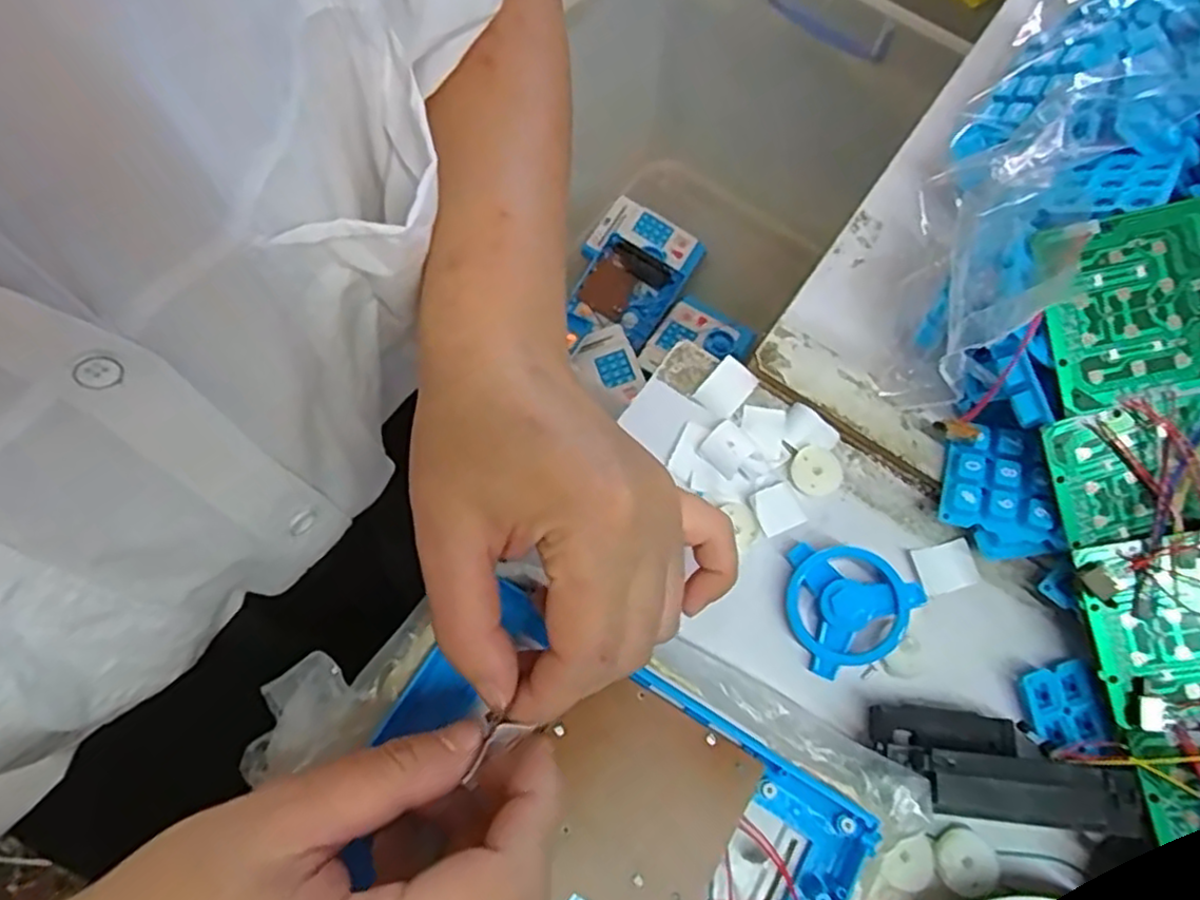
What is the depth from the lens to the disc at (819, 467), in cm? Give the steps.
Opposite edges: (788, 471), (843, 471)
Actual span across the view ≈ 2.5 cm
Span in pixels = 843 − 788 = 55 px
Focal length ≈ 740 px
Depth = focal length × actual span ÷ span in pixels = 740 × 2.5 ÷ 55 = 33.6 cm
